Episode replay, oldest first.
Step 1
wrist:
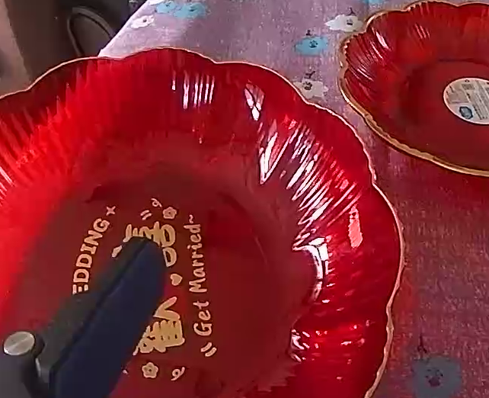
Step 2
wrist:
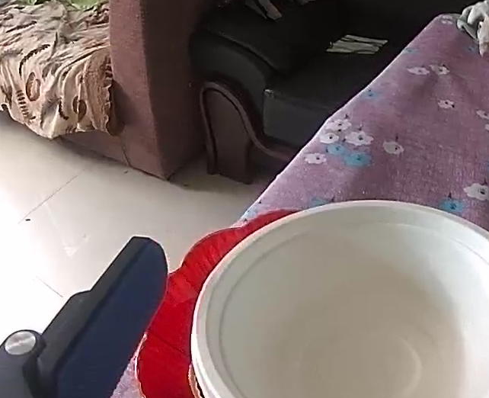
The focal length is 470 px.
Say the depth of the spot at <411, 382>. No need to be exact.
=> Approx. 0.21 meters
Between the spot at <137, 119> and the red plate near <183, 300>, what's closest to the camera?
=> The red plate near <183, 300>
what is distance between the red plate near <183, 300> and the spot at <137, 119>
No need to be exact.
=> Approx. 1.30 meters
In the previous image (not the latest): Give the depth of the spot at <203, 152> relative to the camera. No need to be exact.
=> Approx. 0.23 meters
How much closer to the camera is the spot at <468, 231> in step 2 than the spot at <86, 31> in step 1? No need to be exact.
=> 1.09 meters
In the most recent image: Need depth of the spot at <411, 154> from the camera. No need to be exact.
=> Approx. 0.43 meters
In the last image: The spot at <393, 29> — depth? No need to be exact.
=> Approx. 1.49 meters
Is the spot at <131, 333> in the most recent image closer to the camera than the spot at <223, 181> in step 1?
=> Yep
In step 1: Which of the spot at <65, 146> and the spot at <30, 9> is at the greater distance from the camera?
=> The spot at <30, 9>
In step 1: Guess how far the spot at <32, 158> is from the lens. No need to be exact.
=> Approx. 0.22 meters
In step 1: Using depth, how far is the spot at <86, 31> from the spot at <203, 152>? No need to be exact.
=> Approx. 1.27 meters
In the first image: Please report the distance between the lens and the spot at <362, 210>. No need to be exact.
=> Approx. 0.17 meters
